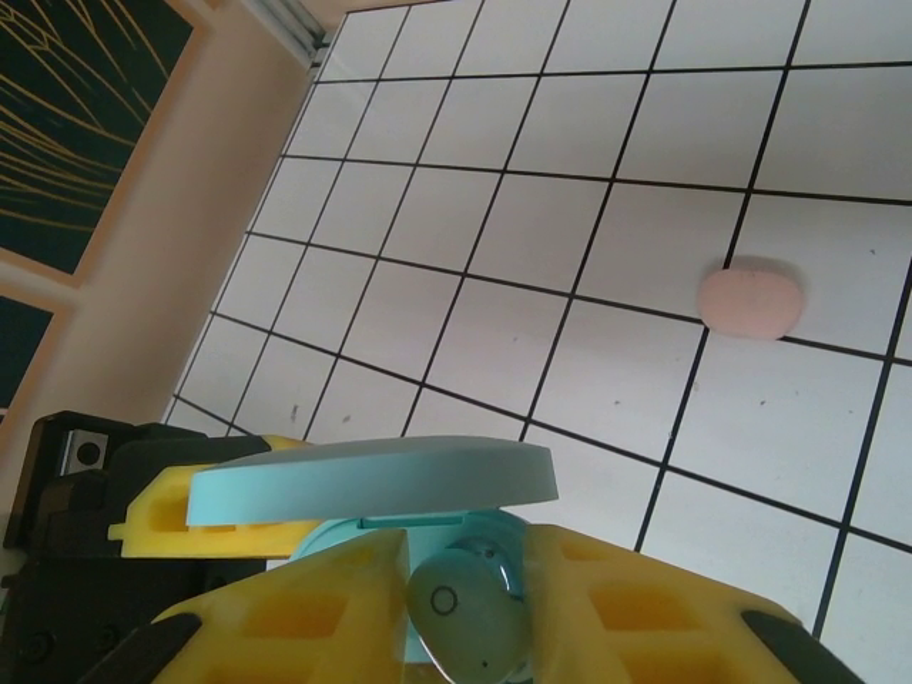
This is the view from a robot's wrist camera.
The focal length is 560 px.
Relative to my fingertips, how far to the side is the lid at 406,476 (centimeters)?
left 0.8 cm

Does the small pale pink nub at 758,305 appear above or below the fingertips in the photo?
above

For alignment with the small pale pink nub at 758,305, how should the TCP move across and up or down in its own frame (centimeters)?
right 18.4 cm; down 5.8 cm

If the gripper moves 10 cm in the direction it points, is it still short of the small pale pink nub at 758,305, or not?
yes

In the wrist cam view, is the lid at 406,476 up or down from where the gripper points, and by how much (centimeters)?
up 2.7 cm

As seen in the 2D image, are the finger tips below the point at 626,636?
no

